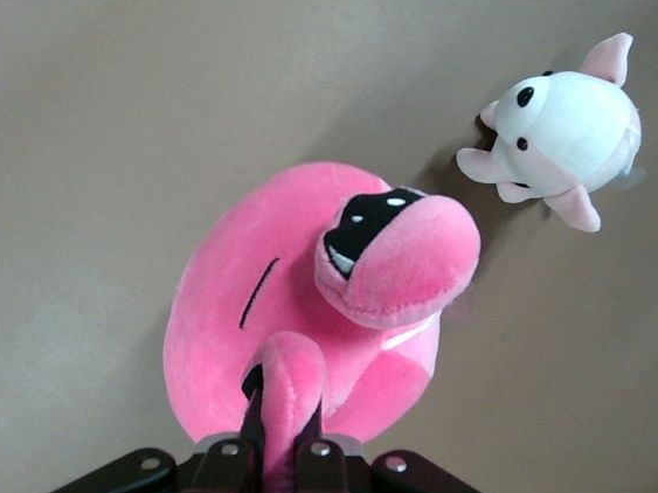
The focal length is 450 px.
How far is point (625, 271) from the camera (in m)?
0.561
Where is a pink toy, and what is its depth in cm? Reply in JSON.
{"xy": [318, 282], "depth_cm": 15.8}
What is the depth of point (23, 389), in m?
0.444
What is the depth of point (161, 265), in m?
0.457
